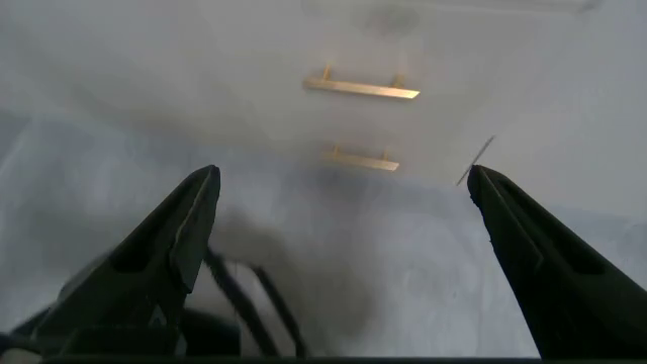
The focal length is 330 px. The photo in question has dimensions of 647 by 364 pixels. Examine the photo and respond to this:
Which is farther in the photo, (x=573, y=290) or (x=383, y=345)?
(x=383, y=345)

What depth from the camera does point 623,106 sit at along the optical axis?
380 millimetres

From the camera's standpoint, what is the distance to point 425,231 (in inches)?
28.19

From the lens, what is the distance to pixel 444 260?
2.263ft

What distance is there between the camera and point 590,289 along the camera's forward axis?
0.225ft

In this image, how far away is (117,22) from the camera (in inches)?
16.66

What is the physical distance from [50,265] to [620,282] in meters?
1.072

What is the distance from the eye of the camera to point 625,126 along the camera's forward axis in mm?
412

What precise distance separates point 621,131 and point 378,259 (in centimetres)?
45.5

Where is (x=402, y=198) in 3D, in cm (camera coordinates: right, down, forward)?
(18.1, 4.2, 74.2)

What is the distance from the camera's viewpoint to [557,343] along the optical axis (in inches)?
3.02

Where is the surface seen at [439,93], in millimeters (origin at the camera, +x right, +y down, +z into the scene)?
(150, -111, 422)

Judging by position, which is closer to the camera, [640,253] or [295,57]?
[295,57]

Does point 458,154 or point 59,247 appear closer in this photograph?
point 458,154

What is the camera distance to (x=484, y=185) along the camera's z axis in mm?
111

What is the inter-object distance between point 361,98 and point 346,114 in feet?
0.173

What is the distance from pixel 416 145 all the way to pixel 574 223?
41.1cm
